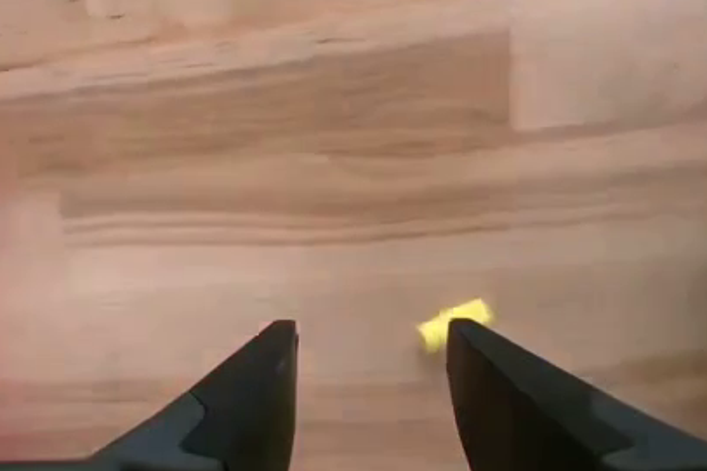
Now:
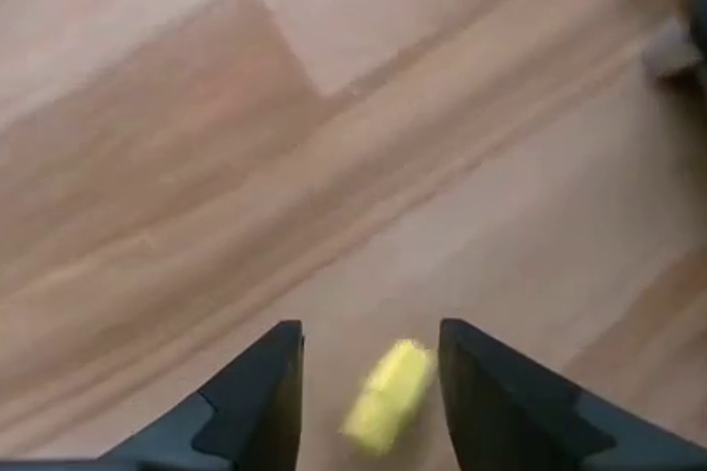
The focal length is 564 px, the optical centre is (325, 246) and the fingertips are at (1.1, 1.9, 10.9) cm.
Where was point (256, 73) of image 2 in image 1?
[482, 93]
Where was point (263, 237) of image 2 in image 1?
[426, 196]
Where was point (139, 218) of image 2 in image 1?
[366, 148]
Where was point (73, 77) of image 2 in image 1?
[369, 44]
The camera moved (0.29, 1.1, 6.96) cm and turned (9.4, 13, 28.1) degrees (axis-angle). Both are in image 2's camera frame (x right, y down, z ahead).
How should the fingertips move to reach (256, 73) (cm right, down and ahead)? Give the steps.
Match in image 1: (482, 93)
Lens distortion: small
Corrected for the turn = (482, 93) rotated by (-9.4, -13, -28.1) degrees = (289, 166)
Disparity in y = 166 − 73 = 93 px
Pixels from centre = 166 − 246 = -80 px
Depth = (focal length × move down − pixels from centre × move ahead) / disparity = (564 × 1.1 − (-80) × 6.96) / 93 = (620.4 − (-556.8)) / 93 = 1177.2 / 93 = 12.7 cm
Right of the camera = (x − centre x) × depth / focal length = (256 − 325) × 12.7 / 564 = -1.6 cm
Down from the camera = (y − centre y) × depth / focal length = (73 − 246) × 12.7 / 564 = -3.9 cm
Offset = (right, down, depth) − fingertips = (-1.6, -3.9, 12.7) − (1.1, 1.9, 10.9) = (-2.7, -5.8, 1.8) cm
Is that point where the fingertips would close? no
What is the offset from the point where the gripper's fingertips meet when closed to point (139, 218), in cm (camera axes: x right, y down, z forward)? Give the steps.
Match in image 1: (366, 148)
Lens distortion: small
Corrected for the turn = (366, 148) rotated by (-9.4, -13, -28.1) degrees = (213, 261)
Disparity in x = 213 − 139 = 74 px
Pixels from centre = 213 − 325 = -112 px
Depth = (focal length × move right − pixels from centre × move ahead) / disparity = (564 × 0.29 − (-112) × 6.96) / 74 = (163.56 − (-779.52)) / 74 = 943.08 / 74 = 12.7 cm
Right of the camera = (x − centre x) × depth / focal length = (139 − 325) × 12.7 / 564 = -4.2 cm
Down from the camera = (y − centre y) × depth / focal length = (218 − 246) × 12.7 / 564 = -0.6 cm
Offset = (right, down, depth) − fingertips = (-4.2, -0.6, 12.7) − (1.1, 1.9, 10.9) = (-5.3, -2.5, 1.8) cm
Is that point where the fingertips would close? no
